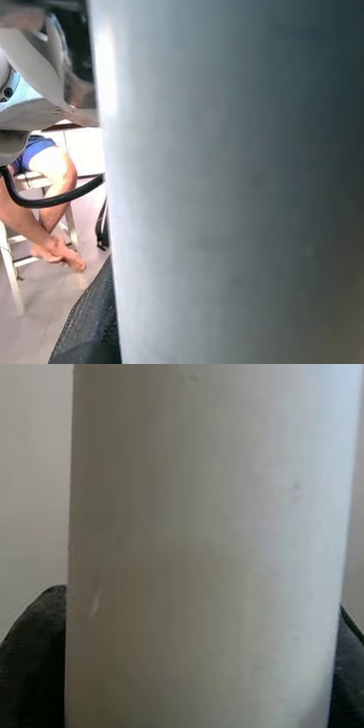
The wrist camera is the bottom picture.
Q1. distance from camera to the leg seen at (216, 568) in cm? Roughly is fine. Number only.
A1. 5

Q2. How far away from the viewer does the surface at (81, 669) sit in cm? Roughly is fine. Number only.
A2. 6

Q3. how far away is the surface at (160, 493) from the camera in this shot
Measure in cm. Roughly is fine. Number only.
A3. 5

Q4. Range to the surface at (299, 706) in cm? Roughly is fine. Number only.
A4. 6

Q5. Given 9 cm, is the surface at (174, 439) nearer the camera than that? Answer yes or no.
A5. yes

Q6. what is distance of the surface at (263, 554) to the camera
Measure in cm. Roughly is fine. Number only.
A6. 6

